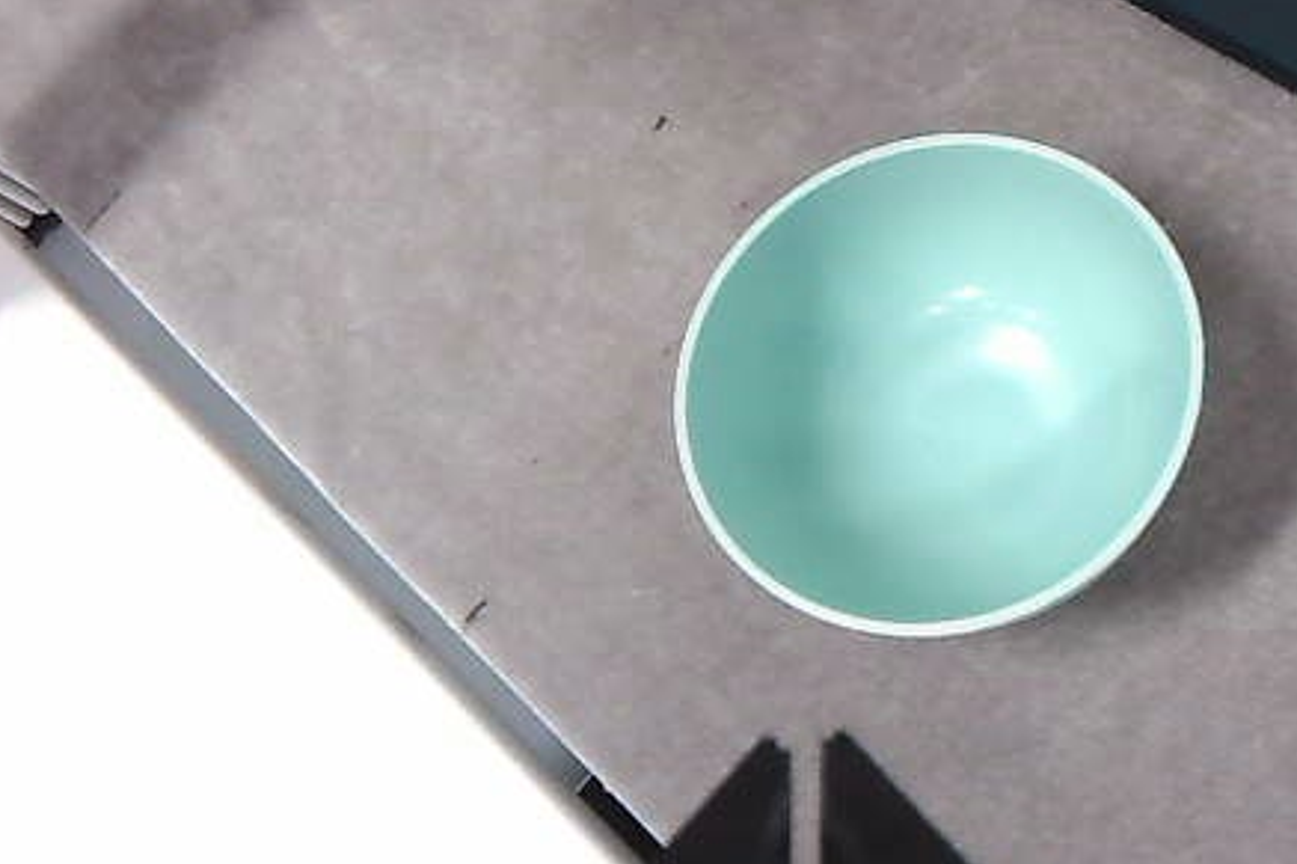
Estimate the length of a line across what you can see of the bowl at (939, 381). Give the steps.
Real size ≈ 12.4 cm
Opposite edges: (678, 385), (1203, 385)
Apparent size = 1203 - 678 = 525 px
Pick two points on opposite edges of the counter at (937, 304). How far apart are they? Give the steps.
Real size ≈ 25.2 cm
Opposite edges: (560, 725), (1178, 36)
Apparent size = sqrt((1178 - 560)^2 + (725 - 36)^2) = 926 px
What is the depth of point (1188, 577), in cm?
32.2
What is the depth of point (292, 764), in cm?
37.9
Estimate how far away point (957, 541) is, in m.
0.34
